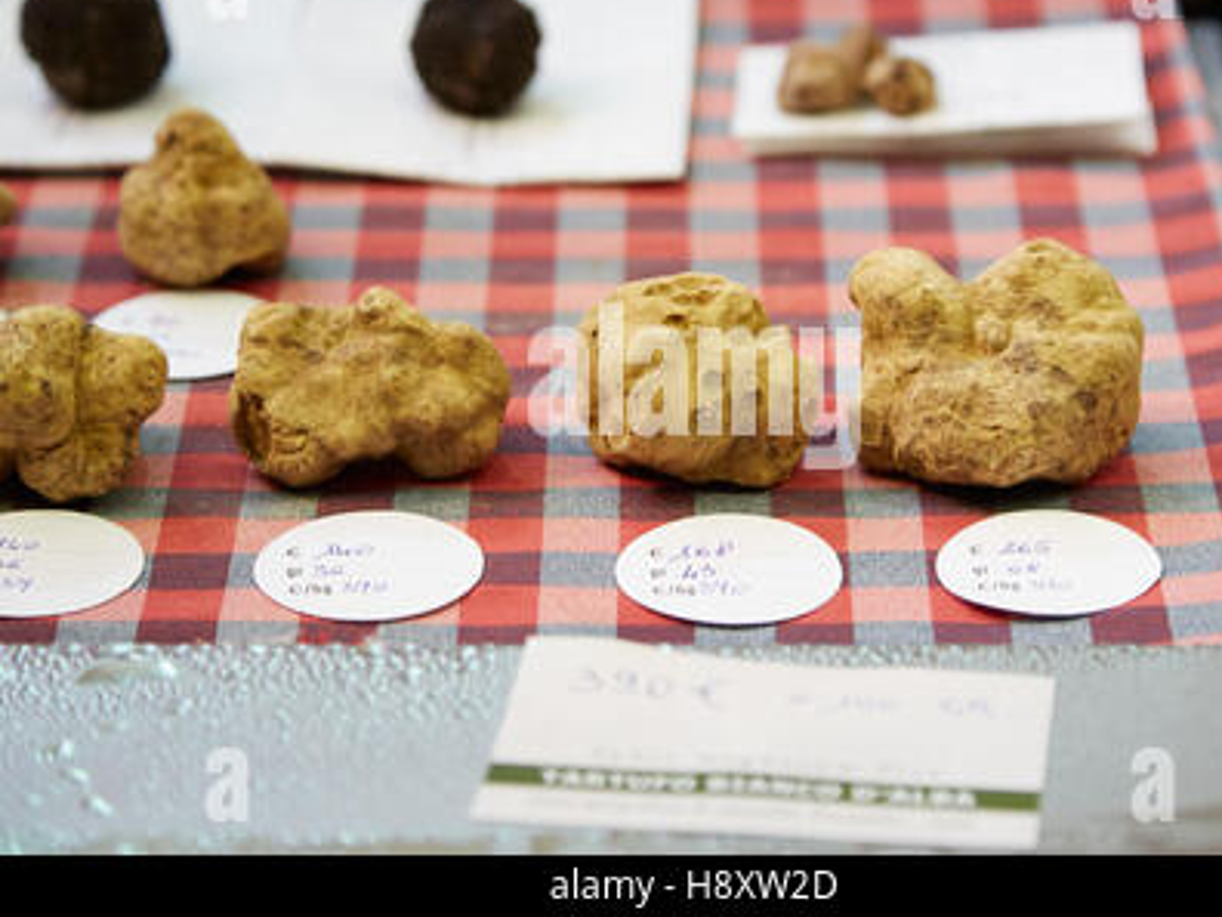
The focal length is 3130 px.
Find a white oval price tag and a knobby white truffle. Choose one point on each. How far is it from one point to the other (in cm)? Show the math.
White oval price tag: pixel (368, 566), depth ≈ 62.9 cm
Knobby white truffle: pixel (995, 365), depth ≈ 65.0 cm
Difference across the image ≈ 13.4 cm
Depth difference = 65.0 - 62.9 = 2.1 cm
Distance = sqrt(difference across the image^2 + depth difference^2) = sqrt(13.4^2 + 2.1^2) = 13.6 cm
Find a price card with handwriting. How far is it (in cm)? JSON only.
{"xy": [769, 748], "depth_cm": 56.0}
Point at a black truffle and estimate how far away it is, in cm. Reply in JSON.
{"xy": [97, 29], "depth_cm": 77.7}
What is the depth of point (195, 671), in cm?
58.1
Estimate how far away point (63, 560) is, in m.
0.634
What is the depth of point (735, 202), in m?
0.764
